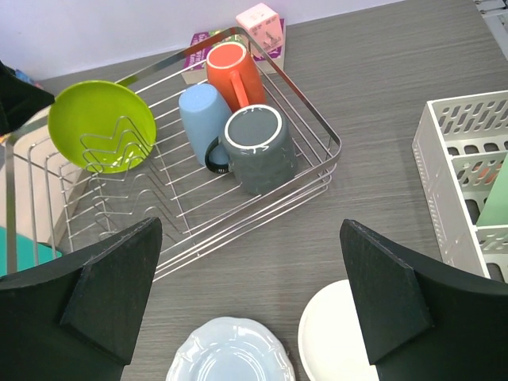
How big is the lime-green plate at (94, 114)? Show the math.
Real size: about 14.5 cm
Edge pixels: (101, 81), (101, 172)
Apparent size = 172 - 81 = 91 px
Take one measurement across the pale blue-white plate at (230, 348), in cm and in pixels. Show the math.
Real size: about 12.2 cm
Edge pixels: (179, 348), (283, 348)
Apparent size = 283 - 179 = 104 px
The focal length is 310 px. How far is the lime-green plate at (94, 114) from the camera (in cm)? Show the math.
Depth = focal length * real size / apparent size = 310 * 14.5 / 91 = 49.4 cm
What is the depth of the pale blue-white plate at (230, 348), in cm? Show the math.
Depth = focal length * real size / apparent size = 310 * 12.2 / 104 = 36.4 cm
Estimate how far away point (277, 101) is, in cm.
53.8
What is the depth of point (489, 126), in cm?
39.9
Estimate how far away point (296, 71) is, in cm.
56.5
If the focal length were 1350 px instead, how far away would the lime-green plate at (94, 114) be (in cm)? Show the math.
Depth = focal length * real size / apparent size = 1350 * 14.5 / 91 = 215.1 cm
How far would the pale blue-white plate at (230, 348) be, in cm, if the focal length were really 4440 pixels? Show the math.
Depth = focal length * real size / apparent size = 4440 * 12.2 / 104 = 520.8 cm
